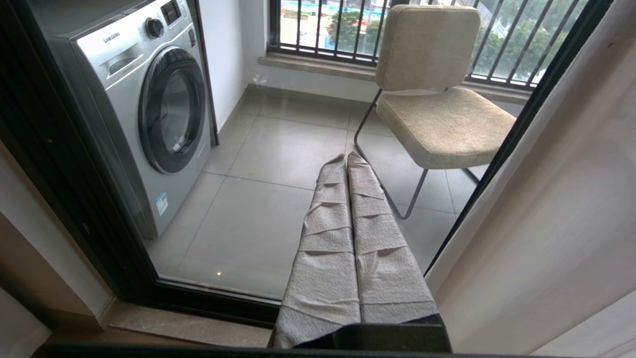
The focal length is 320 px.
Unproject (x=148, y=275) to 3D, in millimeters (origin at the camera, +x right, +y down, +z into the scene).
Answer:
(-578, 302, 1054)

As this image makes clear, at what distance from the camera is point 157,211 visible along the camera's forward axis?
1200mm

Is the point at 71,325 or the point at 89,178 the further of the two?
the point at 71,325

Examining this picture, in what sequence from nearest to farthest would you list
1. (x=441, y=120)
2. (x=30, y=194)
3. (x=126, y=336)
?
(x=30, y=194) → (x=126, y=336) → (x=441, y=120)

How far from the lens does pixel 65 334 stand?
3.365ft

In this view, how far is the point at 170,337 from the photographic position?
1.034 metres

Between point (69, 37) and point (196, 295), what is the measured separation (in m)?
0.822

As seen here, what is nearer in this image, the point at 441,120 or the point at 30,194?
the point at 30,194

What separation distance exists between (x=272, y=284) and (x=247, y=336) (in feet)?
0.702

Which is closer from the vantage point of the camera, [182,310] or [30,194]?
[30,194]

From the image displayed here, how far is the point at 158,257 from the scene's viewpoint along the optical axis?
1.254 meters

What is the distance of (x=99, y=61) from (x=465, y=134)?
4.264 ft

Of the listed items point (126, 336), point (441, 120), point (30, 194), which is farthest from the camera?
point (441, 120)

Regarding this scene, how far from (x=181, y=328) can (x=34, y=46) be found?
882mm

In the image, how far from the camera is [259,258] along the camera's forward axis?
51.05 inches

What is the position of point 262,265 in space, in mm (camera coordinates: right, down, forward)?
(-241, 325, 1280)

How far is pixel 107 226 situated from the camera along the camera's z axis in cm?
88.0

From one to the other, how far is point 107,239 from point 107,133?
1.004 feet

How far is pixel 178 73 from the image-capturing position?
1.159 meters

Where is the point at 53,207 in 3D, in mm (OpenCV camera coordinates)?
(-647, 53, 756)

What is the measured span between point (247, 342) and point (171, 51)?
100.9cm

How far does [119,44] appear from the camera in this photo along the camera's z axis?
867 millimetres

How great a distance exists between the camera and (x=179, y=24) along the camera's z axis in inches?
44.14
